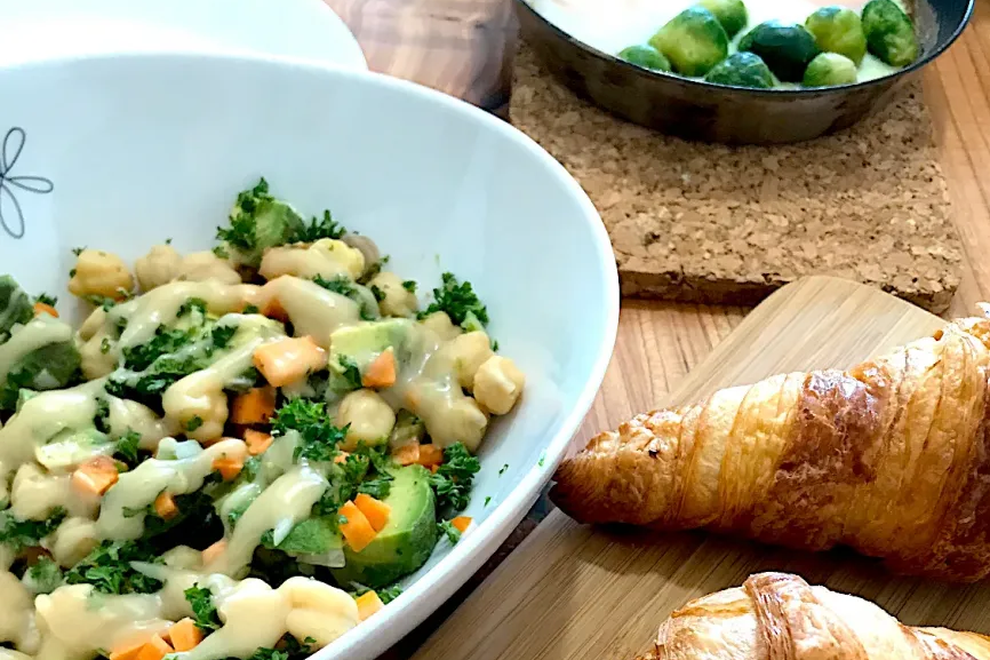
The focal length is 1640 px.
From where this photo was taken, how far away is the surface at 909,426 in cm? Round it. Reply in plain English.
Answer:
42 cm from the camera.
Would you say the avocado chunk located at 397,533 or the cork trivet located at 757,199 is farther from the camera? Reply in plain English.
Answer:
The farther one is the cork trivet.
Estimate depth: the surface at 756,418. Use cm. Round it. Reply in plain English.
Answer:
Somewhere near 42 cm.
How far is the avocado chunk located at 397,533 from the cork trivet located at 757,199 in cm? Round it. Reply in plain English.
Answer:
About 20 cm.
